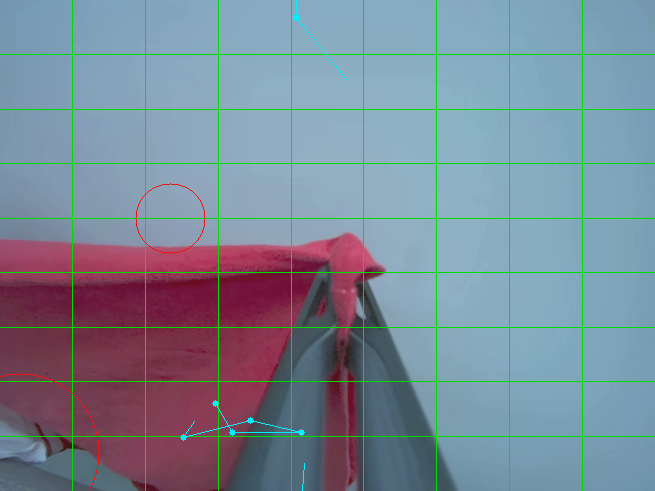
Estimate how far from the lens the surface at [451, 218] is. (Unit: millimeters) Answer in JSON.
{"estimate_mm": 318}
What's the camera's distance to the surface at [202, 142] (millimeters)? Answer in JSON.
{"estimate_mm": 335}
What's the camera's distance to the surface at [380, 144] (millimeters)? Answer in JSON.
{"estimate_mm": 304}
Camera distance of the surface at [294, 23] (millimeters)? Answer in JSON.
{"estimate_mm": 291}
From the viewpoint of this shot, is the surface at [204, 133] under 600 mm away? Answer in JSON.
{"estimate": true}
